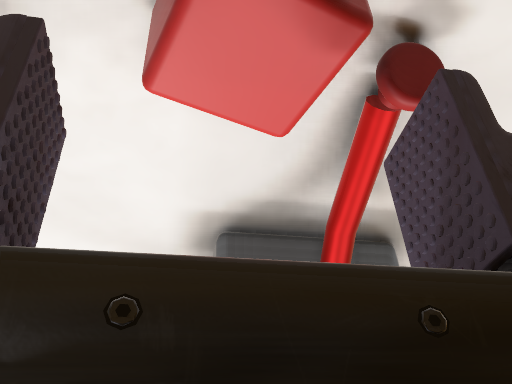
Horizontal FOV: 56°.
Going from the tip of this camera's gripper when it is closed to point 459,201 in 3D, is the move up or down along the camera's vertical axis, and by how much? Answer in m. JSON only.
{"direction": "down", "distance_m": 0.026}

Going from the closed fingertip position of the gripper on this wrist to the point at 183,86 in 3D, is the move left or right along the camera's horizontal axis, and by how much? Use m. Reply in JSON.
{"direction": "left", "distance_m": 0.021}

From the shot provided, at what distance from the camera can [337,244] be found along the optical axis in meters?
0.27

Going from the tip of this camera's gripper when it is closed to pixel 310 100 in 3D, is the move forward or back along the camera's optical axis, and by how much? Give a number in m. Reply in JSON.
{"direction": "forward", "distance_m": 0.044}

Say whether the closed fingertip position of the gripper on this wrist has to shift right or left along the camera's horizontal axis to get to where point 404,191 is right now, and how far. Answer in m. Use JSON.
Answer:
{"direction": "right", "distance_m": 0.045}

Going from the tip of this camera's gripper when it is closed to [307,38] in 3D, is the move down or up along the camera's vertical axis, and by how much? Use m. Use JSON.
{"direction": "up", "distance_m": 0.024}

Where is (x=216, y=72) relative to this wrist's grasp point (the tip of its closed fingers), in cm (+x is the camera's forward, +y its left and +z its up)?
(3.2, 1.0, 1.6)

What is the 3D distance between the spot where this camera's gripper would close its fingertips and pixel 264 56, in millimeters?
35

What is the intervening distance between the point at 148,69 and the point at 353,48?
0.224ft

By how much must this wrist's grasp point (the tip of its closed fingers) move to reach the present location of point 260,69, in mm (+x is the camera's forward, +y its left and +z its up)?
(32, -5, 17)

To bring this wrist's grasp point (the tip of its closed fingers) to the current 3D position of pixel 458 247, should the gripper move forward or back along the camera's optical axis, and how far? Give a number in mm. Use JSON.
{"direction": "back", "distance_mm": 22}

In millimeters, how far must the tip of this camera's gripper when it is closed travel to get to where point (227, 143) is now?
132

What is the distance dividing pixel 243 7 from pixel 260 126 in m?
0.05

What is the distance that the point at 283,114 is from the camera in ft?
0.58

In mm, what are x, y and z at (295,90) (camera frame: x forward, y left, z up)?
(168, -14, 36)

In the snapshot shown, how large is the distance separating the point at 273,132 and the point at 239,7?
5.4cm

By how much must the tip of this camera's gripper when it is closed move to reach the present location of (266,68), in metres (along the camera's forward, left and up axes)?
(0.031, -0.007, 0.017)

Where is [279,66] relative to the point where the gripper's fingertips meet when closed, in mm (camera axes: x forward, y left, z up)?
(31, -11, 18)

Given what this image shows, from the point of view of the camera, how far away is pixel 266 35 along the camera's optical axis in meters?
0.15

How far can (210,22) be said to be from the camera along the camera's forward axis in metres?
0.15
